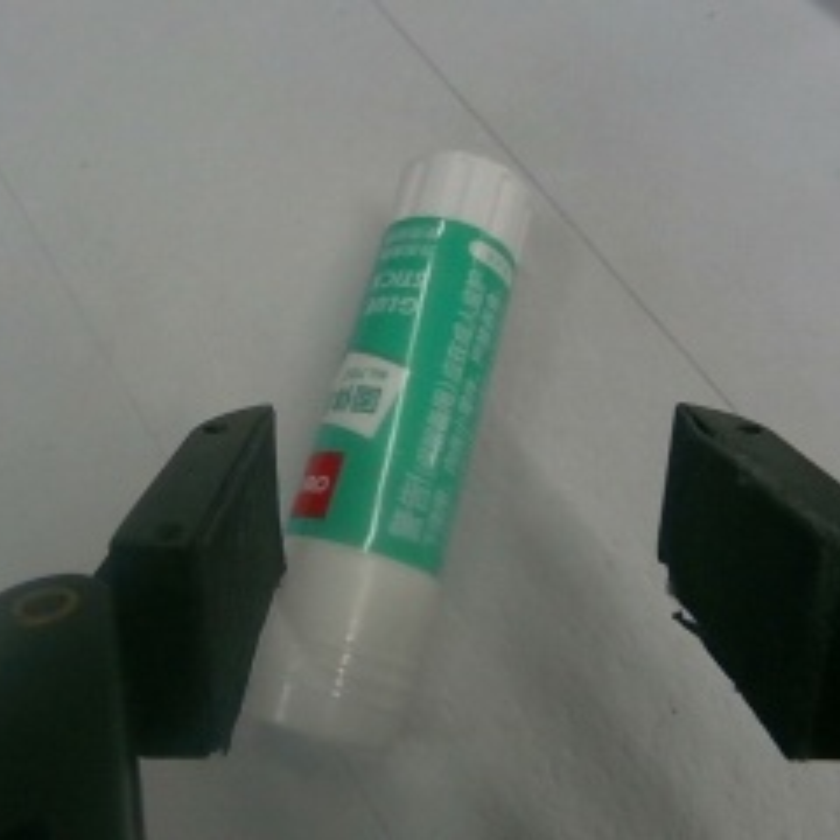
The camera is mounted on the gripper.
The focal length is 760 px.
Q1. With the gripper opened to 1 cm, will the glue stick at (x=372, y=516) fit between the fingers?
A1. No

